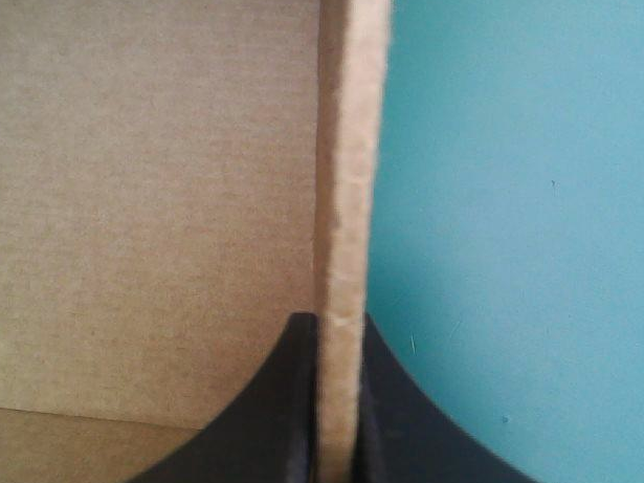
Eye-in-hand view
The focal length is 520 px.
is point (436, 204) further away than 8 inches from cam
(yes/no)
Yes
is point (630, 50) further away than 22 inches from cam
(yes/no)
No
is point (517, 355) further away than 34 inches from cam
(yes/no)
No
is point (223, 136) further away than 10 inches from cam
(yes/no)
No
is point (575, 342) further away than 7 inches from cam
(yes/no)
Yes
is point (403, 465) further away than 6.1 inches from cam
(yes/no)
No
